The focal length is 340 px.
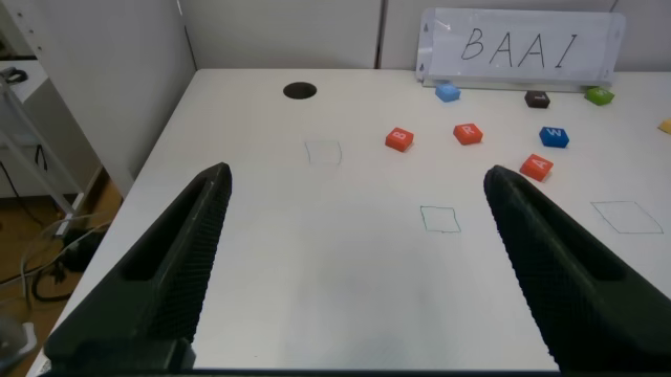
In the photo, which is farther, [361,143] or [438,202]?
[361,143]

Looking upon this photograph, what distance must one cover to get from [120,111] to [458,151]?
462mm

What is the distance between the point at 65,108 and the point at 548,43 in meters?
1.411

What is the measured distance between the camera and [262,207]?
0.406 meters

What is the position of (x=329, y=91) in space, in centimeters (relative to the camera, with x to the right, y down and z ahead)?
(0.1, -16.9, 59.5)

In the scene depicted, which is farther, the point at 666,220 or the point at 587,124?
the point at 587,124

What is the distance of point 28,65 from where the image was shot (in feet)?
3.691

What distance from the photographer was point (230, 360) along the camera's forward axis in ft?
0.933

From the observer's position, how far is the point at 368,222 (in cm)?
39.2

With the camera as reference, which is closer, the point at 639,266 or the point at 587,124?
the point at 639,266

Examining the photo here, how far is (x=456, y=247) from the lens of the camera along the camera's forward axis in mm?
369

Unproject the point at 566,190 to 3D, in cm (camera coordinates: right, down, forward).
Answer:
(30.7, 0.3, 43.3)

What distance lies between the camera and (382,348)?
29.4 centimetres

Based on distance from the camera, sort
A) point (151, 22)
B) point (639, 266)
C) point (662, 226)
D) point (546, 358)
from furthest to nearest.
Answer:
1. point (151, 22)
2. point (662, 226)
3. point (639, 266)
4. point (546, 358)

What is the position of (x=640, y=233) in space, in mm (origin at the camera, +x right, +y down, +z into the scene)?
(359, 53, 387)

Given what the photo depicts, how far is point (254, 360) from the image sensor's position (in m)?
0.285

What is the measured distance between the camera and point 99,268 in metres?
0.344

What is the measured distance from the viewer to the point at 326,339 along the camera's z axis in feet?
0.979

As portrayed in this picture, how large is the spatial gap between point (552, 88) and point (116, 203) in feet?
4.691

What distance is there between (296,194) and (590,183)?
38.8 centimetres

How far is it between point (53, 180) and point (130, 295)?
1436mm

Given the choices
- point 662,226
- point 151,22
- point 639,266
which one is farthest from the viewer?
point 151,22

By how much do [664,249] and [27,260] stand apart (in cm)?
161.5
